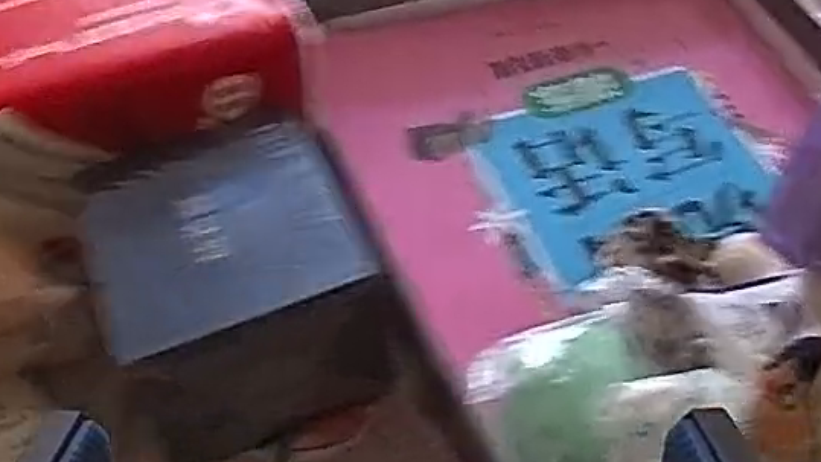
Would a gripper entering from the left border of the photo reach the dark box at <247, 305> sooner than one entering from the right border?
Yes.
Suppose the dark box at <247, 305> moved straight down the image without any sideways drift. Would it end up in the right half of the frame?
No.
